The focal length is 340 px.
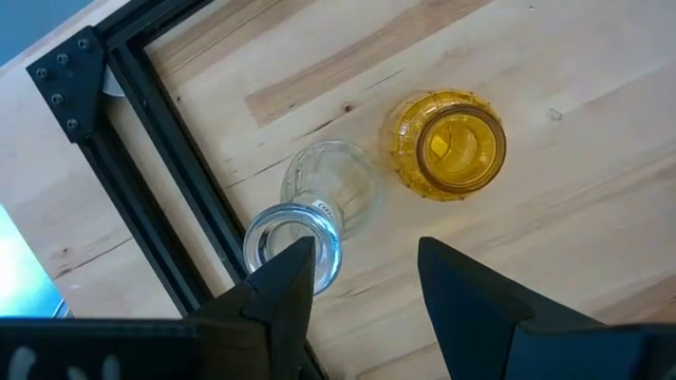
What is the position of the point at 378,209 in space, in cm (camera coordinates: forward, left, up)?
(25.8, -2.9, -1.3)

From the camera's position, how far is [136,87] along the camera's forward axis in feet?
0.803

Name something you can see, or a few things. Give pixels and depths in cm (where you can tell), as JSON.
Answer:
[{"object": "amber vase", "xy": [449, 145], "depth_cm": 14.5}, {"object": "clear ribbed vase", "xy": [315, 209]}]

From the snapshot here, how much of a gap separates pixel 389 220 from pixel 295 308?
0.190 metres

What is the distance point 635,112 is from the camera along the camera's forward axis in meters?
0.226

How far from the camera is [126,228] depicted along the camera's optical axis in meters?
0.283

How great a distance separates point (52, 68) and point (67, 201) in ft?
0.354

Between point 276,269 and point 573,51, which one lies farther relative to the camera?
point 573,51

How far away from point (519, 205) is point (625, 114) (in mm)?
90

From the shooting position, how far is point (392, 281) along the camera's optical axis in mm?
268

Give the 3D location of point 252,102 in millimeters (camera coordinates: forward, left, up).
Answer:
(253, 65, 67)

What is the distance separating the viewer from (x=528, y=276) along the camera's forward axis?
0.838 ft

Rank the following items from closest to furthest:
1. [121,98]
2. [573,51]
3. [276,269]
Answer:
[276,269], [573,51], [121,98]

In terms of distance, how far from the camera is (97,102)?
0.246m

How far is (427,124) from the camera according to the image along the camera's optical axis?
143 mm

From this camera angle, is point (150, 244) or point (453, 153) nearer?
point (453, 153)

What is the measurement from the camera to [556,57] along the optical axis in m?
0.225

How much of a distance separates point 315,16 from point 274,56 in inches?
1.57
